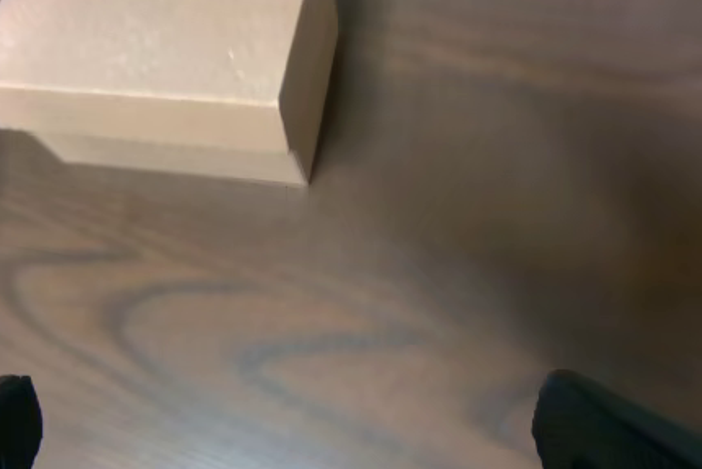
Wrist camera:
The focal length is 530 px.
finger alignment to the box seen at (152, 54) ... Left 7.1 centimetres, then up 3.3 centimetres
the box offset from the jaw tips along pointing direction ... 22.3 centimetres
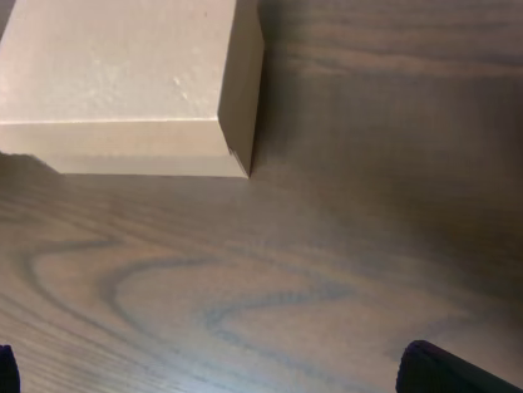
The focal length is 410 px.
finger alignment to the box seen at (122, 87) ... Left 5.6 centimetres, then up 4.2 centimetres
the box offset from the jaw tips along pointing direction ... 21.5 centimetres
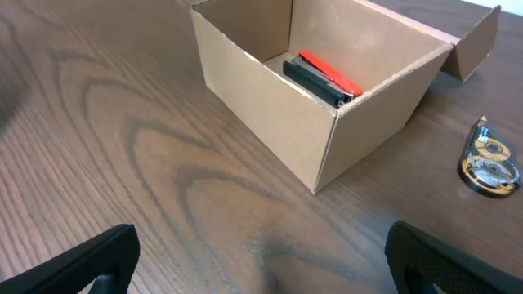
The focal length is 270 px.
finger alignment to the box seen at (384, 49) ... Right 12.0 centimetres, then up 5.0 centimetres
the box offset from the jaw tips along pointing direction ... 19.9 centimetres
